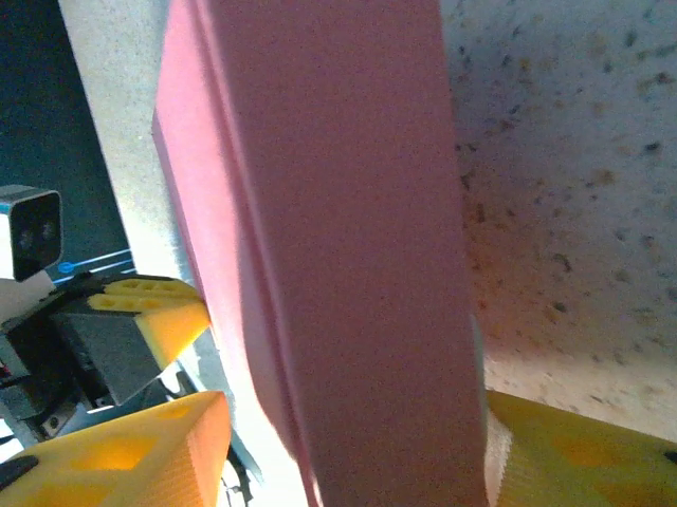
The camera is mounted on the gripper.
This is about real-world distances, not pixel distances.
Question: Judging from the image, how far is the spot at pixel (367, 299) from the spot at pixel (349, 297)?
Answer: about 0.3 centimeters

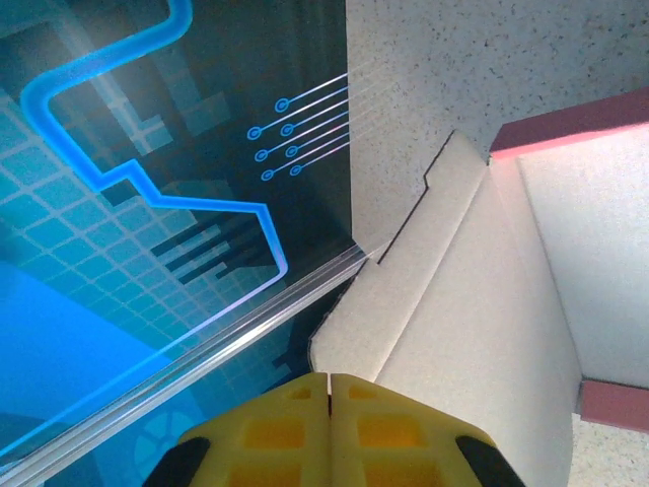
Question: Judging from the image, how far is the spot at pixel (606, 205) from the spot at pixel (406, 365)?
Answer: about 12.6 centimeters

